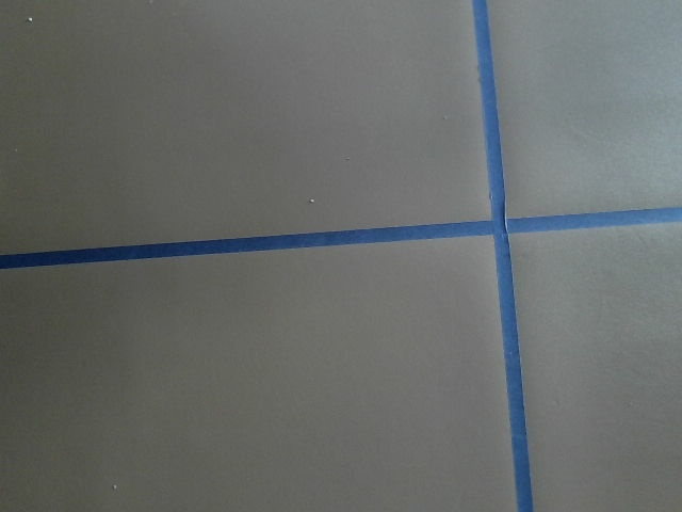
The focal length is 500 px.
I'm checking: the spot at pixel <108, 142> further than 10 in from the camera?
yep
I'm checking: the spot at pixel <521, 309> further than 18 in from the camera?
nope
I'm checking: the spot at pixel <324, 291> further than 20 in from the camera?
nope
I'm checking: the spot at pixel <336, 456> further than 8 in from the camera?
yep
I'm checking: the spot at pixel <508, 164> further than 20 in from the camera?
nope
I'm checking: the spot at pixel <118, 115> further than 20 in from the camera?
nope
